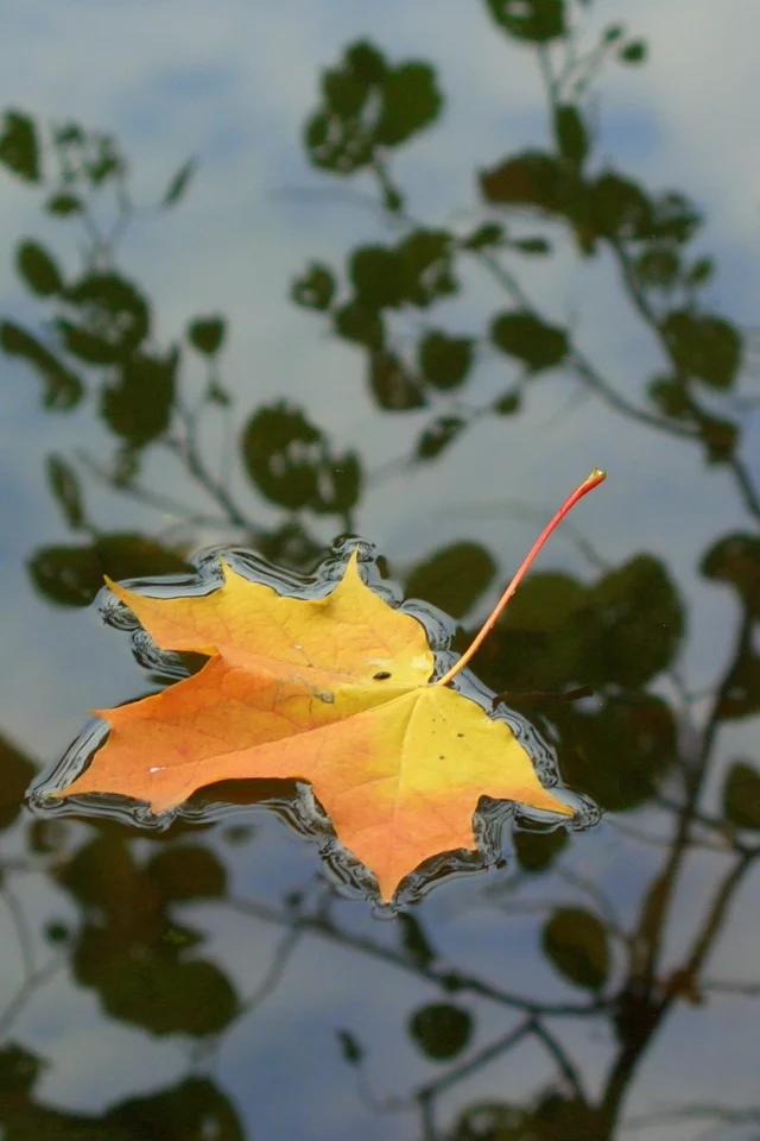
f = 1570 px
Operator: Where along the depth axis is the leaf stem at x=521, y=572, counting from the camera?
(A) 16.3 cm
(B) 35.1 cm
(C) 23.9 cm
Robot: (B) 35.1 cm
